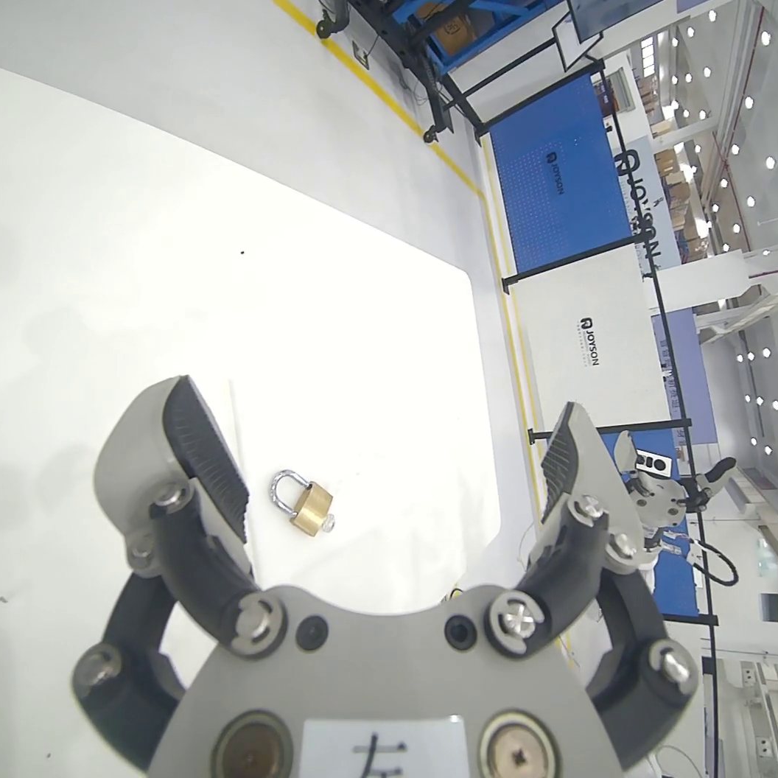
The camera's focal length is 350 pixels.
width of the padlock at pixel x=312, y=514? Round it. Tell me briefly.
That'd be about 4 centimeters.
